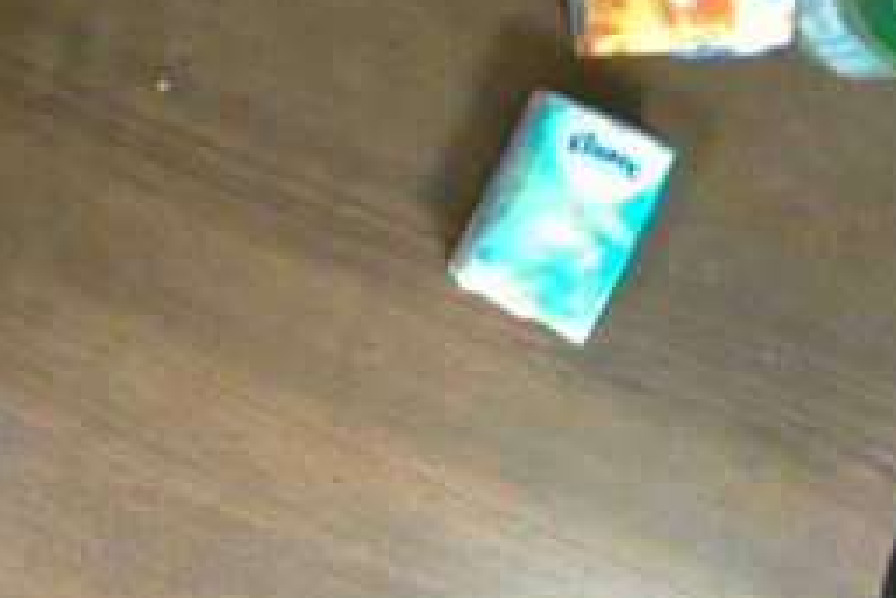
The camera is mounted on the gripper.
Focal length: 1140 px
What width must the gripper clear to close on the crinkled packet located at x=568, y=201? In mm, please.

53 mm

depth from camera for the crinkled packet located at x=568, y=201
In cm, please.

39.0 cm

